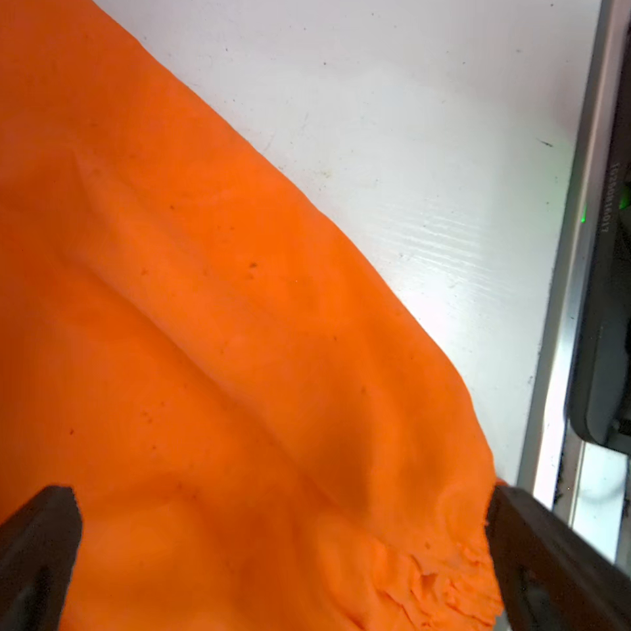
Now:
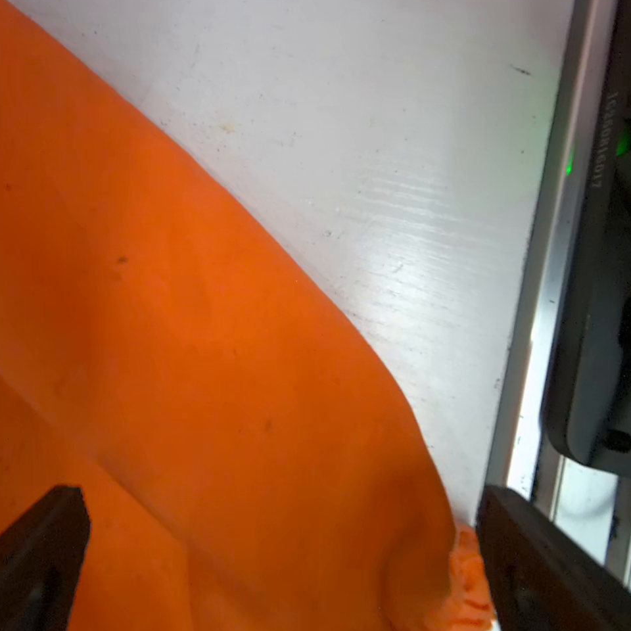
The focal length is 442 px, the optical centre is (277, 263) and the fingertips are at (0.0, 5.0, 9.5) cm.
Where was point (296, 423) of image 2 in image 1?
[382, 391]
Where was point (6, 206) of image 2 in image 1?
[167, 220]
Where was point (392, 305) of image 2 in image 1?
[449, 313]
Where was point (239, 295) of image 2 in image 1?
[334, 297]
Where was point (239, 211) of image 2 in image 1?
[336, 234]
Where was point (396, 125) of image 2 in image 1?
[452, 178]
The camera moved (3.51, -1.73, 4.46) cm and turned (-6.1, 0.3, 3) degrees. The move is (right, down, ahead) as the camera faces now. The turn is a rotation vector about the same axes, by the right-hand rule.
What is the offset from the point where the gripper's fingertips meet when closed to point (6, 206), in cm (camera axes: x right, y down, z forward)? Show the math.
Same point in image 1: (167, 220)
Lens distortion: small
Corrected for the turn = (167, 220) rotated by (6.1, -0.3, -3) degrees = (159, 178)
Shift in x = 159 - 6 = 153 px
Pixels from centre = 159 - 277 = -118 px
Depth = (focal length * move right - pixels from centre * move ahead) / shift = (442 * 3.51 - (-118) * 4.46) / 153 = (1551.42 - (-526.28)) / 153 = 2077.7 / 153 = 13.6 cm
Right of the camera = (x - centre x) * depth / focal length = (6 - 277) * 13.6 / 442 = -8.3 cm
Down from the camera = (y - centre y) * depth / focal length = (206 - 263) * 13.6 / 442 = -1.8 cm
From the fingertips = (right, down, depth) - fingertips = (-8.3, -1.8, 13.6) - (0.0, 5.0, 9.5) = (-8.3, -6.8, 4.1) cm
Is that point where the fingertips would close? no
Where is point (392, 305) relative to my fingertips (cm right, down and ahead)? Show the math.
Same point in image 1: (449, 313)
Lens distortion: small
Corrected for the turn = (449, 313) rotated by (6.1, -0.3, -3) degrees = (447, 257)
Shift in x = 447 - 392 = 55 px
Pixels from centre = 447 - 277 = 170 px
Depth = (focal length * move right - pixels from centre * move ahead) / shift = (442 * 3.51 - 170 * 4.46) / 55 = (1551.42 - 758.2) / 55 = 793.22 / 55 = 14.4 cm
Right of the camera = (x - centre x) * depth / focal length = (392 - 277) * 14.4 / 442 = 3.7 cm
Down from the camera = (y - centre y) * depth / focal length = (305 - 263) * 14.4 / 442 = 1.4 cm
From the fingertips = (right, down, depth) - fingertips = (3.7, 1.4, 14.4) - (0.0, 5.0, 9.5) = (3.7, -3.6, 4.9) cm
Is that point where the fingertips would close? no
